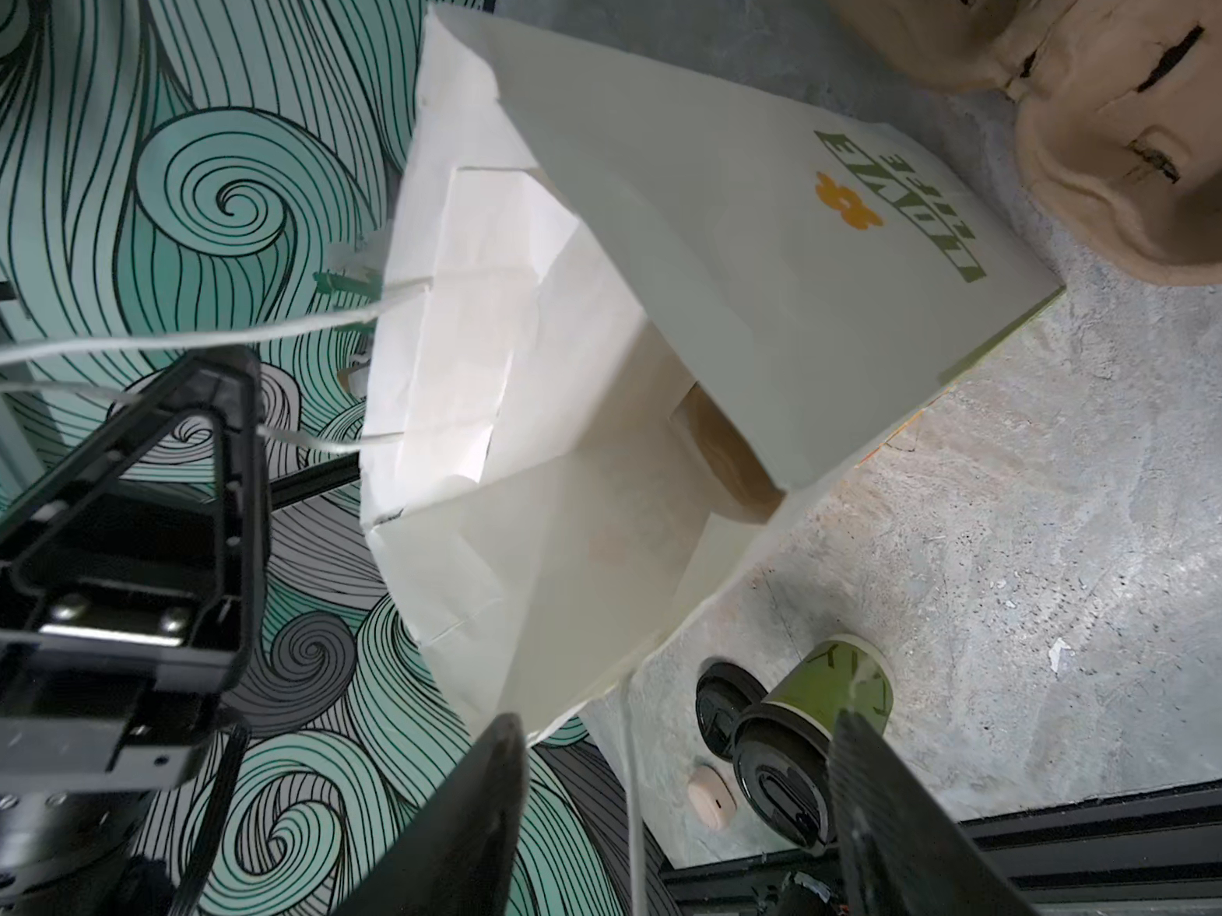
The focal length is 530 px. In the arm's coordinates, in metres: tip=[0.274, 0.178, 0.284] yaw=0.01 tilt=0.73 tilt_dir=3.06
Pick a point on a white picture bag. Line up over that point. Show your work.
White picture bag: pixel (635, 225)
Spot straight below the gripper: (1008, 376)
Error right in the image ≈ -0.031 m
Error up in the image ≈ 0.079 m
Image right, in the arm's axes = (cos(yaw), sin(yaw)) = (cos(0.01), sin(0.01)) = (1.000, 0.010)
Image up, in the arm's axes = (-sin(yaw), cos(yaw)) = (-0.010, 1.000)
Move = error right * image right + error up * image up = -0.031 * (1.000, 0.010) + 0.079 * (-0.010, 1.000) = (-0.032, 0.079) m
Target = tip + move = (0.274, 0.178) + (-0.032, 0.079) = (0.242, 0.257) m
Distance to move = sqrt((-0.032)^2 + 0.079^2) = 0.085 m
Lined up before the move (within 0.02 m)? 0.085 >= 0.02, so no
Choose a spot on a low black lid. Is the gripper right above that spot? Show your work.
Low black lid: pixel (721, 702)
Spot straight below the gripper: (1008, 376)
Error right in the image ≈ -0.159 m
Error up in the image ≈ -0.319 m
Image right, in the arm's axes = (cos(yaw), sin(yaw)) = (cos(0.01), sin(0.01)) = (1.000, 0.010)
Image up, in the arm's axes = (-sin(yaw), cos(yaw)) = (-0.010, 1.000)
Move = error right * image right + error up * image up = -0.159 * (1.000, 0.010) + (-0.319) * (-0.010, 1.000) = (-0.156, -0.321) m
Target = tip + move = (0.274, 0.178) + (-0.156, -0.321) = (0.118, -0.143) m
Distance to move = sqrt((-0.156)^2 + (-0.321)^2) = 0.357 m
Lined up (within 0.02 m)? 0.357 >= 0.02, so no
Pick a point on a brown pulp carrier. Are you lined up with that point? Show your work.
Brown pulp carrier: pixel (1160, 103)
Spot straight below the gripper: (1008, 376)
Error right in the image ≈ 0.032 m
Error up in the image ≈ 0.116 m
Image right, in the arm's axes = (cos(yaw), sin(yaw)) = (cos(0.01), sin(0.01)) = (1.000, 0.010)
Image up, in the arm's axes = (-sin(yaw), cos(yaw)) = (-0.010, 1.000)
Move = error right * image right + error up * image up = 0.032 * (1.000, 0.010) + 0.116 * (-0.010, 1.000) = (0.031, 0.116) m
Target = tip + move = (0.274, 0.178) + (0.031, 0.116) = (0.305, 0.294) m
Distance to move = sqrt(0.031^2 + 0.116^2) = 0.120 m
Lined up (within 0.02 m)? 0.120 >= 0.02, so no
